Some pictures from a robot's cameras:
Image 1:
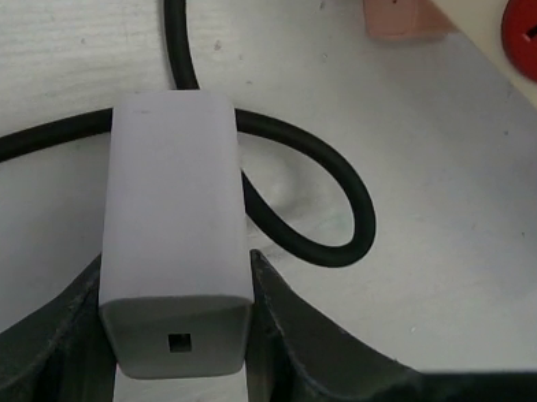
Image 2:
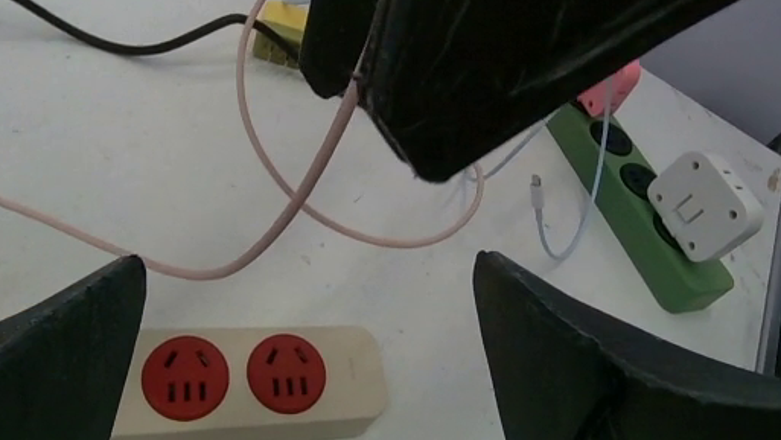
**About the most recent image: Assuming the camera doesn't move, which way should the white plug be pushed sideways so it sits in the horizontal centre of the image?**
Left.

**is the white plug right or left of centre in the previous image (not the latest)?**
Left.

